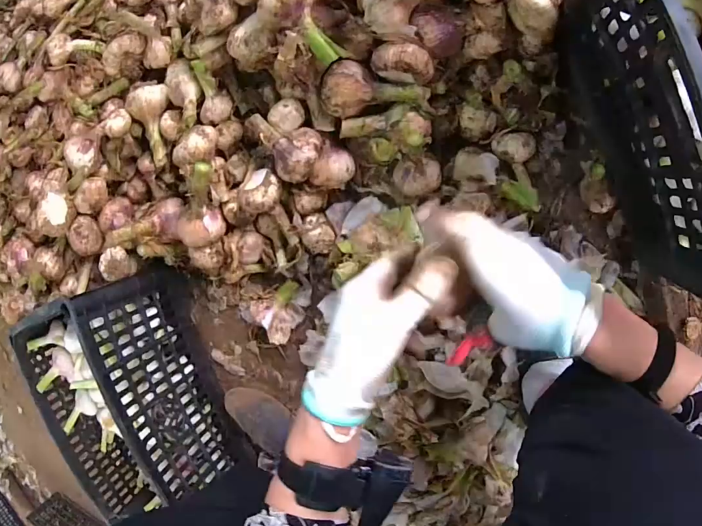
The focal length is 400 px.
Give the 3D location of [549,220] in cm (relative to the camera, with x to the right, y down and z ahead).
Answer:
(24.7, -5.7, 45.7)

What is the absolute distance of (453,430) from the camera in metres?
0.463

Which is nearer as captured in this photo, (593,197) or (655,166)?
(655,166)

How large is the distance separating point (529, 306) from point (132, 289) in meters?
0.512

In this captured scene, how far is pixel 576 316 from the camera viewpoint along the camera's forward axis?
0.240 meters

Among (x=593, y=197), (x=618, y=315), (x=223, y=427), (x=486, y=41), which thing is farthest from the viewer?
(x=223, y=427)

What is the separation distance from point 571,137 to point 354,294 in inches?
13.92

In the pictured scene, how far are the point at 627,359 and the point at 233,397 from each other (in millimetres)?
546

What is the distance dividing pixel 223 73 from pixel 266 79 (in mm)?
61

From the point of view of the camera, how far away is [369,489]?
0.264m

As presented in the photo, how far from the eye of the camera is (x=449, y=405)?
0.472m

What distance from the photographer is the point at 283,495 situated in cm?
25.4

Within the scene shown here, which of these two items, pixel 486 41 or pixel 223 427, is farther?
pixel 223 427

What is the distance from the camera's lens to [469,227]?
0.900ft

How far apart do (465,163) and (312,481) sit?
1.218 feet

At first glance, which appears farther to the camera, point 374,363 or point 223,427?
point 223,427

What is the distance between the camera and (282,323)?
56.5cm

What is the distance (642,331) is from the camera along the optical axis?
0.231 metres

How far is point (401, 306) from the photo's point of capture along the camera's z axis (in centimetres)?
26.4

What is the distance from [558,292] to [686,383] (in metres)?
0.135

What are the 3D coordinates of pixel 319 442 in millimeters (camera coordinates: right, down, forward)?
(-25, 122, 254)

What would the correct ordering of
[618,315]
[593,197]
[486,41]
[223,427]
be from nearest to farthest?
[618,315] → [486,41] → [593,197] → [223,427]

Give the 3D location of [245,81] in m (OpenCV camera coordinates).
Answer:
(-0.146, -0.240, 0.482)
